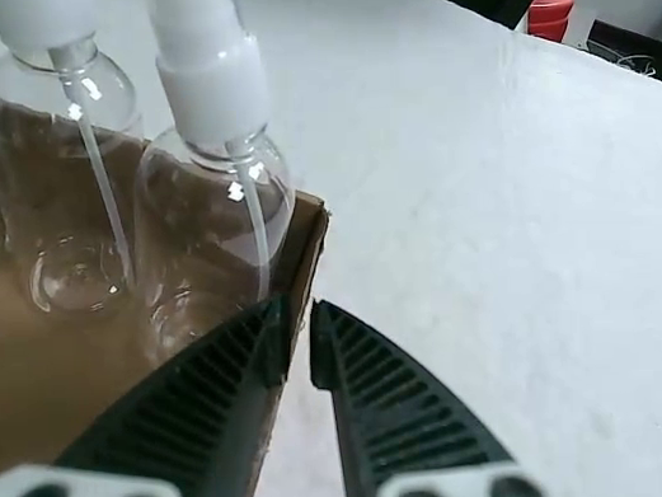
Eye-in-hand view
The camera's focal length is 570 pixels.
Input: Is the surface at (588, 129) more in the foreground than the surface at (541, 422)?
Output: no
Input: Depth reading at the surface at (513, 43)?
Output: 438 millimeters
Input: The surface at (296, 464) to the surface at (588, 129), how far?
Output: 305 millimeters
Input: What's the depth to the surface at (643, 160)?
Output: 376 millimeters
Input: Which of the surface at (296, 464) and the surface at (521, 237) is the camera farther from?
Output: the surface at (521, 237)
